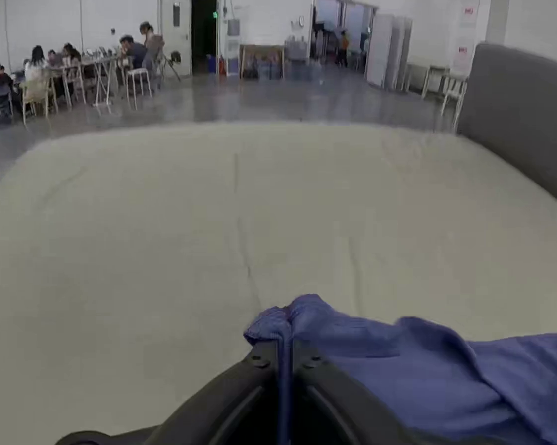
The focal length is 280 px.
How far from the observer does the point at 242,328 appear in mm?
325

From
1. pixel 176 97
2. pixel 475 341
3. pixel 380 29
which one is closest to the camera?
pixel 475 341

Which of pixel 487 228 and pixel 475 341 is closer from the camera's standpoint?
pixel 475 341

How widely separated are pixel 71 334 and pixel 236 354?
22.3cm

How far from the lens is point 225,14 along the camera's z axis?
17.059 ft

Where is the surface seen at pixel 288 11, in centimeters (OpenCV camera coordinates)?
(20.9, -494.7, 537.8)

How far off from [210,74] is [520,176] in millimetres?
6756

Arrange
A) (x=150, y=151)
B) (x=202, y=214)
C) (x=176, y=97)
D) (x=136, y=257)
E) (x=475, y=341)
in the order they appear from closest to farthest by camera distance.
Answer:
(x=475, y=341) < (x=136, y=257) < (x=202, y=214) < (x=150, y=151) < (x=176, y=97)

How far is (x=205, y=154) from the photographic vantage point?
737mm

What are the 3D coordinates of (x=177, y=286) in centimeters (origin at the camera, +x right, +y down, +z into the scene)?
(-14.2, 8.9, 37.1)

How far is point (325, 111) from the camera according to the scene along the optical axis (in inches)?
141.66

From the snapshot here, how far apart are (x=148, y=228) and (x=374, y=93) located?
5.97 m

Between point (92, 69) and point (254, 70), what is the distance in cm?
337.4

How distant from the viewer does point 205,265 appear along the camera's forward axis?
0.41 m

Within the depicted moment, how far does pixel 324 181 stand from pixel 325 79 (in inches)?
255.44

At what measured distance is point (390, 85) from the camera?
5.79 m

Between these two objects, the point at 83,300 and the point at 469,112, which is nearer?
the point at 83,300

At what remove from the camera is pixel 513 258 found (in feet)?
1.44

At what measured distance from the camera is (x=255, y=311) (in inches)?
13.65

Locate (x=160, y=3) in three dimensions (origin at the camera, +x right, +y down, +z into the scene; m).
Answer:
(-2.727, -4.967, 4.749)

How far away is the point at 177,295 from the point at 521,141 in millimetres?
1289

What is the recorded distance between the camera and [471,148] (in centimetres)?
101.7
